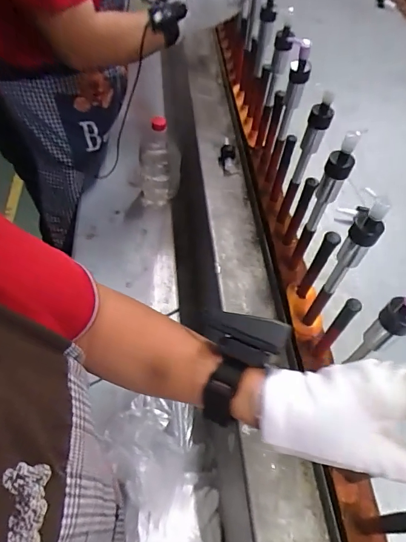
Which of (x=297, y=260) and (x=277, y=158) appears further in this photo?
(x=277, y=158)

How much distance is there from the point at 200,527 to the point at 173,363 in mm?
367

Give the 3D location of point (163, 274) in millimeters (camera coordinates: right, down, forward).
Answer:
(-84, 8, 841)

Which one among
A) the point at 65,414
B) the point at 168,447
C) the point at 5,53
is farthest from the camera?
the point at 5,53

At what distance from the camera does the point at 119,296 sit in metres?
0.401

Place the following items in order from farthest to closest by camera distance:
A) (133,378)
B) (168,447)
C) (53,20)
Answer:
(53,20) > (168,447) > (133,378)

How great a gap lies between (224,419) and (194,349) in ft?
0.209

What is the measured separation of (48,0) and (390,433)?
0.740 metres

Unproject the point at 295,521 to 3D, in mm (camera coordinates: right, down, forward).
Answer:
(107, 288, 459)

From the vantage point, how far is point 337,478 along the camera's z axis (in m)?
0.470

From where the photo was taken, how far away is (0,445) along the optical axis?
8.43 inches

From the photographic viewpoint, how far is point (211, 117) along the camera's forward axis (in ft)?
2.925

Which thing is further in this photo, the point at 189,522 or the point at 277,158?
the point at 277,158

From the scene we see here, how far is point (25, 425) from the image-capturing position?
0.229 meters

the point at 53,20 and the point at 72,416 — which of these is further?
the point at 53,20

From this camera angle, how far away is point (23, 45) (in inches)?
28.00

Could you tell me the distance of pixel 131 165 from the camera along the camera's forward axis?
98.9cm

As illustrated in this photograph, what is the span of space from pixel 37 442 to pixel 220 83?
891 mm

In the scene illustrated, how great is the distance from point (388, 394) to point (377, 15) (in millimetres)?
1213

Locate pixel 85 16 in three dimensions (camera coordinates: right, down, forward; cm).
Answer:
(-20.0, -43.5, 68.0)

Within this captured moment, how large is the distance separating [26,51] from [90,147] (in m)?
0.220

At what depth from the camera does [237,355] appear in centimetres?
32.6

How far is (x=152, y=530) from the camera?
1.888 ft
